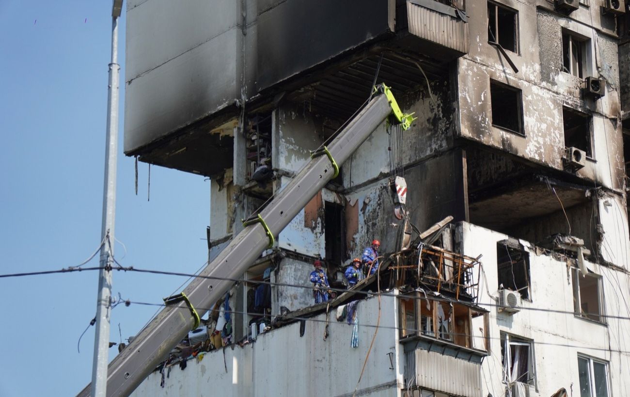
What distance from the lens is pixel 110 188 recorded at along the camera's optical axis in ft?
75.4

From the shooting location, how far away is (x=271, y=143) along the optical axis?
147 feet

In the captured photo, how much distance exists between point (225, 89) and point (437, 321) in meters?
13.8

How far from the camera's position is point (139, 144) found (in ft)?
156

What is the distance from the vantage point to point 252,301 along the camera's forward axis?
4406 centimetres

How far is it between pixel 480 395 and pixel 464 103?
1016 cm

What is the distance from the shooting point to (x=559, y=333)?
4031cm

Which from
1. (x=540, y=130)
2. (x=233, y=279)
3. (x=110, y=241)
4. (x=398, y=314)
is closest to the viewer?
(x=110, y=241)

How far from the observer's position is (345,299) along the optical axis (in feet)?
123

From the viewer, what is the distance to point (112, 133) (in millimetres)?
23422

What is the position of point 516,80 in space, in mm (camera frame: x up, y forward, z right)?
(4268, 42625, 7271)

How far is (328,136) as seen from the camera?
45250 mm

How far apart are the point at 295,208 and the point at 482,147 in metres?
10.9

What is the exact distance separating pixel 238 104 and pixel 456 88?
28.1 ft

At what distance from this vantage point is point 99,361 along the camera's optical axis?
22.0m

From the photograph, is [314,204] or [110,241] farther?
[314,204]

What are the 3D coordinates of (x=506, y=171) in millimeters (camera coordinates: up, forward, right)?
(1017, 43969, 7122)

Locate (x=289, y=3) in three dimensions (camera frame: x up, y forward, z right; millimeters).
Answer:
(7116, 43062, -926)

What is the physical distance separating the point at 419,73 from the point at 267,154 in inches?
268

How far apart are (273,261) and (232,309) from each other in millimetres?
2966

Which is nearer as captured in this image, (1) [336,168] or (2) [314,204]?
(1) [336,168]

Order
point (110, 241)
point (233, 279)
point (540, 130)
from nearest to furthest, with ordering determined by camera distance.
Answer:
point (110, 241) < point (233, 279) < point (540, 130)

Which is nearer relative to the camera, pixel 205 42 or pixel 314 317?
pixel 314 317
